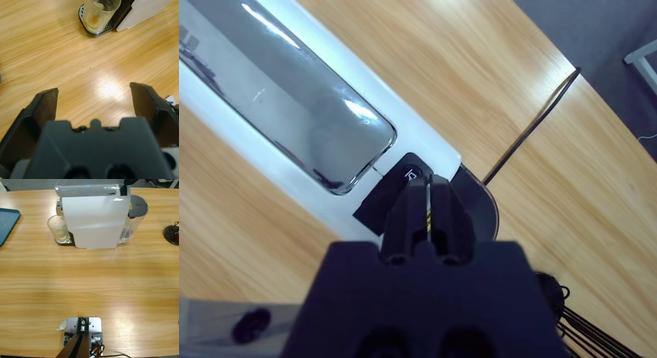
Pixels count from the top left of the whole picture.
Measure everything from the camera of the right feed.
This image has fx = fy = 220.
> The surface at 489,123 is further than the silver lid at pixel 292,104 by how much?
approx. 246mm
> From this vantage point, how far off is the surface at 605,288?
approx. 395mm
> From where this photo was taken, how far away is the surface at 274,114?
approx. 112mm
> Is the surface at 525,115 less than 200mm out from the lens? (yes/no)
no
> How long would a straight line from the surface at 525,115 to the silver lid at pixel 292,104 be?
approx. 354mm
